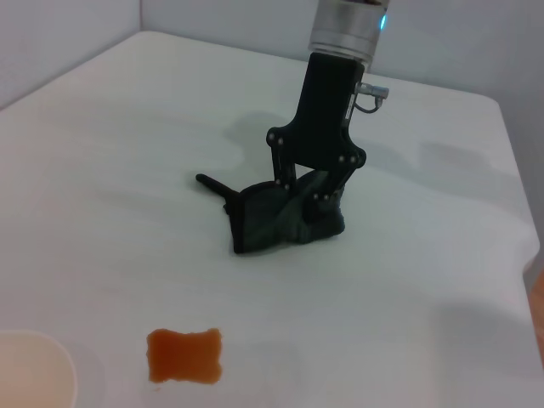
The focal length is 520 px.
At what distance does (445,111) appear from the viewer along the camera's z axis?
0.748 meters

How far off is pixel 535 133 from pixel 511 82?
0.093 metres

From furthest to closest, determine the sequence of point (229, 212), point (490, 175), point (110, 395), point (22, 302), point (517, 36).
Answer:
point (517, 36) > point (490, 175) > point (229, 212) > point (22, 302) > point (110, 395)

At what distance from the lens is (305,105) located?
0.421m

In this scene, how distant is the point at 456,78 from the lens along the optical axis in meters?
0.815

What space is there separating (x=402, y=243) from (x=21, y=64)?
47.2 cm

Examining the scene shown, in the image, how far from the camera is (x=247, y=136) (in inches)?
24.23

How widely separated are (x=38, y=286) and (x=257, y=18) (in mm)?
585

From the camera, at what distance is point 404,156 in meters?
0.623

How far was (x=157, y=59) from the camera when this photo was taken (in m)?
0.777

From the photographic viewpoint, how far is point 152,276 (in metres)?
0.407

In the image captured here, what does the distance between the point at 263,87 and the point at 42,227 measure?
15.73 inches

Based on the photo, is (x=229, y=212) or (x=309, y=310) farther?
(x=229, y=212)

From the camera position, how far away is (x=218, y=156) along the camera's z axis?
1.864 feet

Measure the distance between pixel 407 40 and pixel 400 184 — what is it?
0.331 meters

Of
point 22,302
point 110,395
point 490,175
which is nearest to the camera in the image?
point 110,395

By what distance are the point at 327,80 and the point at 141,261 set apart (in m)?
0.207

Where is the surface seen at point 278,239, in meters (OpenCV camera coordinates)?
(0.010, 0.029, 0.447)

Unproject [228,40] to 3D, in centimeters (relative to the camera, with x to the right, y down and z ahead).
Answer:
(-6.3, -27.3, 85.5)

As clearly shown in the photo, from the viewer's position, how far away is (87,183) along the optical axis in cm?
49.8

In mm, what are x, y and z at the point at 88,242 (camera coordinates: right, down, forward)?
(-147, 30, 430)

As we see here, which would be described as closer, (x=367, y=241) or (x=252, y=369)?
(x=252, y=369)

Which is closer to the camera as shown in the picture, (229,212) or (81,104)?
(229,212)
